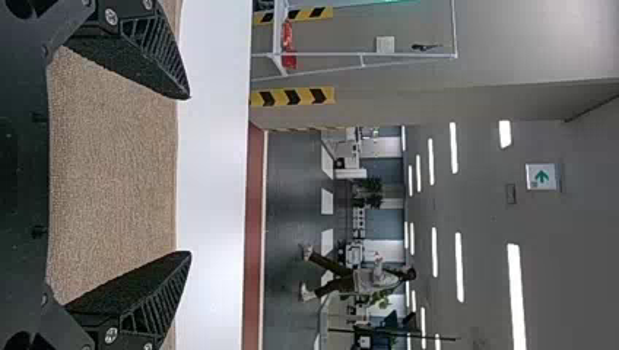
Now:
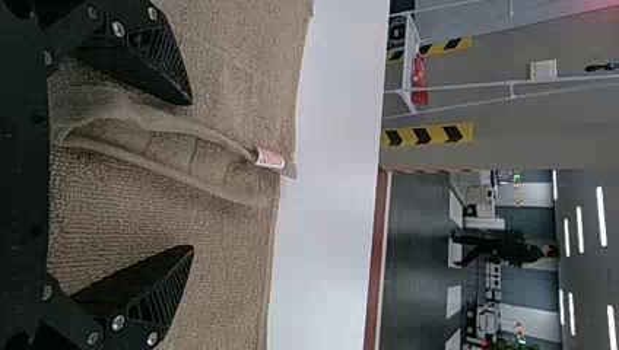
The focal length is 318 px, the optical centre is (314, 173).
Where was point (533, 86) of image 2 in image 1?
[377, 58]
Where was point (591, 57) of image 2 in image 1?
[418, 37]
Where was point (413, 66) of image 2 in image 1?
[283, 31]
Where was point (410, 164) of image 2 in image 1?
[283, 122]
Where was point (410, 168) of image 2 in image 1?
[283, 126]
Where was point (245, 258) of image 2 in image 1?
[158, 191]
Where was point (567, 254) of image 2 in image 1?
[410, 194]
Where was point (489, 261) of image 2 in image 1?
[356, 206]
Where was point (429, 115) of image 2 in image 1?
[298, 79]
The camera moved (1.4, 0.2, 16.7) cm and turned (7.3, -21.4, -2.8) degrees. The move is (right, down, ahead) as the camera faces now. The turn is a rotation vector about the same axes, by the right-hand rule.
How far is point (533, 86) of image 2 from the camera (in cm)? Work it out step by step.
Same point in image 1: (377, 58)
Lens distortion: small
Corrected for the turn = (377, 58) rotated by (-7.3, 21.4, 2.8) degrees = (517, 94)
Disparity in x = 517 - 533 = -16 px
Pixels from centre = 517 - 314 = 203 px
Depth = (focal length · move right - pixels from centre · move ahead) / disparity = (318 · 1.4 - 203 · 16.7) / (-16) = (445.2 - 3390.1) / (-16) = -2944.9 / (-16) = 184.1 cm
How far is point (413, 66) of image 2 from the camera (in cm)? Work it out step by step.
Same point in image 1: (283, 31)
Lens distortion: small
Corrected for the turn = (283, 31) rotated by (-7.3, 21.4, 2.8) degrees = (409, 75)
Disparity in y = 75 - 66 = 9 px, too small to triangulate
Depth by eye ≈ 195.6 cm
